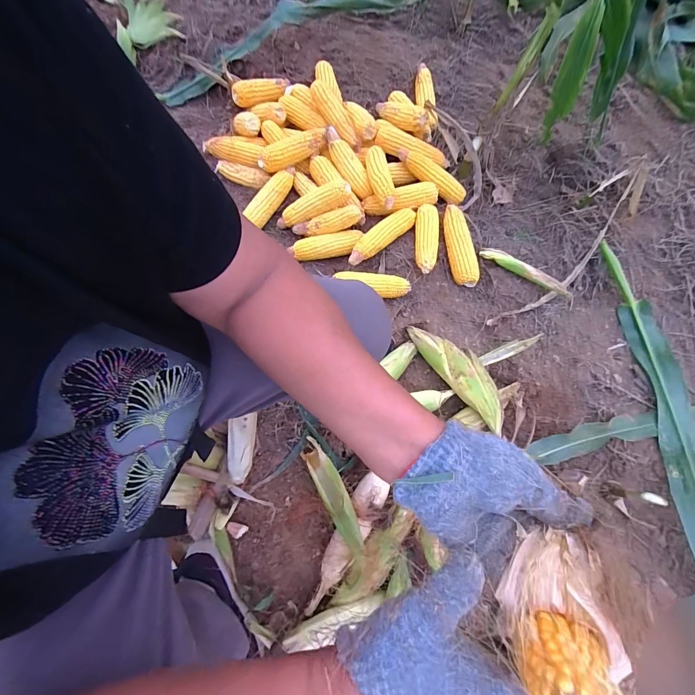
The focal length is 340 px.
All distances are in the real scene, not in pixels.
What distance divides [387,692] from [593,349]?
823 mm

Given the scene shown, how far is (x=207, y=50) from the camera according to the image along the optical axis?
41.91 inches

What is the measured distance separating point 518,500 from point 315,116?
1.067 m

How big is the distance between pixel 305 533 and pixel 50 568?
532 mm

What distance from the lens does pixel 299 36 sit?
1.033 meters

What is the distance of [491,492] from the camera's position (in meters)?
0.233

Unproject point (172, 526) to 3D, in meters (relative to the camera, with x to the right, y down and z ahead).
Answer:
(-0.227, 0.232, 0.441)

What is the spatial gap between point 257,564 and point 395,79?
1.324 m

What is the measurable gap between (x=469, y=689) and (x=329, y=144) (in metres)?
1.011

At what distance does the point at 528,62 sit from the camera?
2.403 feet

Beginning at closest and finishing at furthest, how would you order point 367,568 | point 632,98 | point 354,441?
1. point 354,441
2. point 367,568
3. point 632,98

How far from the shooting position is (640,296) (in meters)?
0.827

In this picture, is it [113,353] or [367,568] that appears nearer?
[113,353]

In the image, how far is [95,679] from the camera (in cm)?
25.5

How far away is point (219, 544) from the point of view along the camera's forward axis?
65.6cm

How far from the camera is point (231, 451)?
0.680m

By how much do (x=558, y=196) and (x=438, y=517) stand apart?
1.008 metres

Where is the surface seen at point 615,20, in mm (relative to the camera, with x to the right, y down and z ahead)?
(508, -619, 644)

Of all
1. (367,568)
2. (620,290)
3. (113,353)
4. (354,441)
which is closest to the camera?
(113,353)

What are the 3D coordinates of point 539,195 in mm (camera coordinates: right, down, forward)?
(531, -421, 942)

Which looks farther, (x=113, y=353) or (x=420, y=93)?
(x=420, y=93)

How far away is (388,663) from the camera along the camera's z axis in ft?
0.742

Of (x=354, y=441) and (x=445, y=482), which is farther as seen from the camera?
(x=354, y=441)
